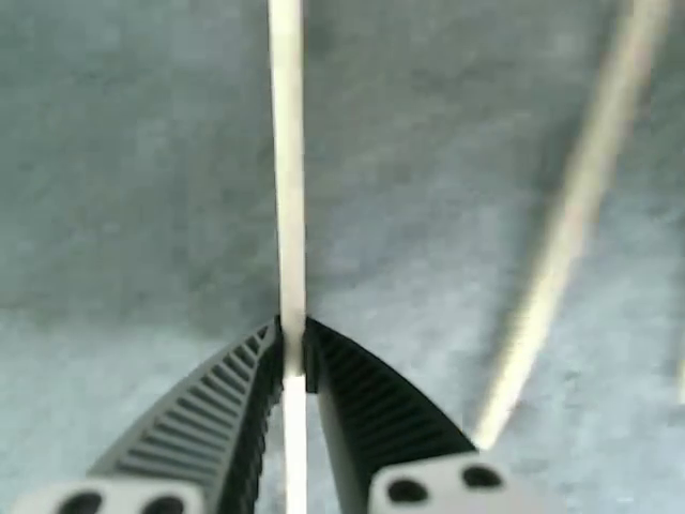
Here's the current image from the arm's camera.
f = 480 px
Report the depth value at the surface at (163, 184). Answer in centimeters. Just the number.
12.2

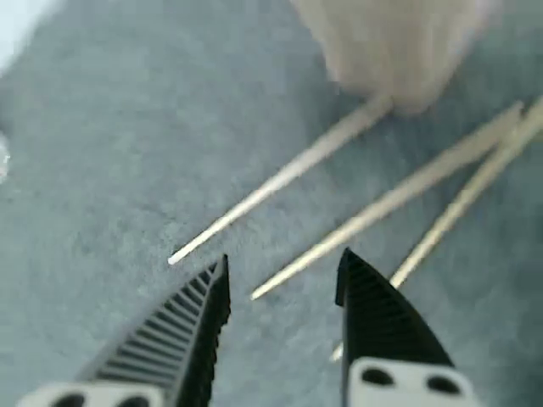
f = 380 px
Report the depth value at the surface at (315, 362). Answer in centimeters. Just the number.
25.6

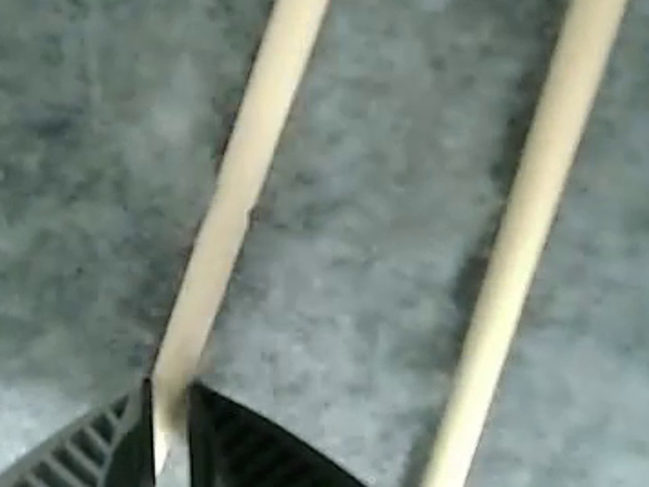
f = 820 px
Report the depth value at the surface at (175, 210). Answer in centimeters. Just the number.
13.6

